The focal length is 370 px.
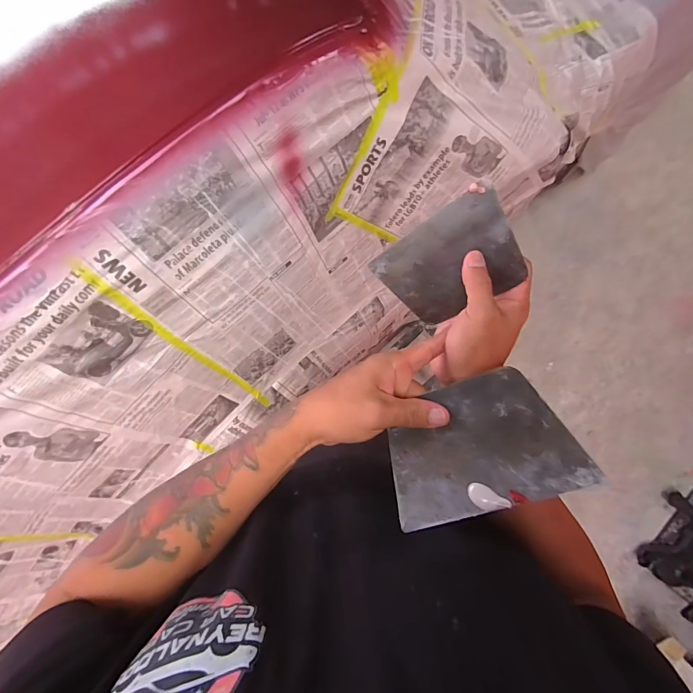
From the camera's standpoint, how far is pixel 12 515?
0.695 meters

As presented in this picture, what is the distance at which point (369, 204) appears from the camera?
77.1 centimetres

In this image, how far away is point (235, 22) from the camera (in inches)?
57.85

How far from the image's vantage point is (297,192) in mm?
653

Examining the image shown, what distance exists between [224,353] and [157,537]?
0.528 m

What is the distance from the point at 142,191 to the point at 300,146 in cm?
26.8

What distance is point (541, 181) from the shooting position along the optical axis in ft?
3.129

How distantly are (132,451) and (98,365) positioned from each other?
255mm

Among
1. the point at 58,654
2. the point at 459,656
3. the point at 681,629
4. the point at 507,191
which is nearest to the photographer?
the point at 459,656

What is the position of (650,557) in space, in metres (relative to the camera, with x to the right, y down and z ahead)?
(1.269, 0.871, 1.649)

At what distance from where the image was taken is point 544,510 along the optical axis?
33.4 cm

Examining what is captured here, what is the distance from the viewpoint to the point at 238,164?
1.879 ft

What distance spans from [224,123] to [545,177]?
2.688 feet

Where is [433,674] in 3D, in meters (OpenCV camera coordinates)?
(0.040, 0.153, 0.186)

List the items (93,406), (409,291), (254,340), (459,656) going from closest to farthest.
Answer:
(459,656) → (409,291) → (93,406) → (254,340)

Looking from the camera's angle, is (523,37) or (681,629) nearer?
(523,37)

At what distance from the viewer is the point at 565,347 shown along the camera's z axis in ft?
5.793

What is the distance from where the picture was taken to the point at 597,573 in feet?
1.087

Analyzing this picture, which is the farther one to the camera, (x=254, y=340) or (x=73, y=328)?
(x=254, y=340)

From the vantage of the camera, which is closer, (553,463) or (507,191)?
(553,463)

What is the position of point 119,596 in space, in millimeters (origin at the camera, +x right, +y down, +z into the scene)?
(-159, 173, 265)

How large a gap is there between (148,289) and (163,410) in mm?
296

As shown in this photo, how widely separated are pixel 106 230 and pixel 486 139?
76.4 cm
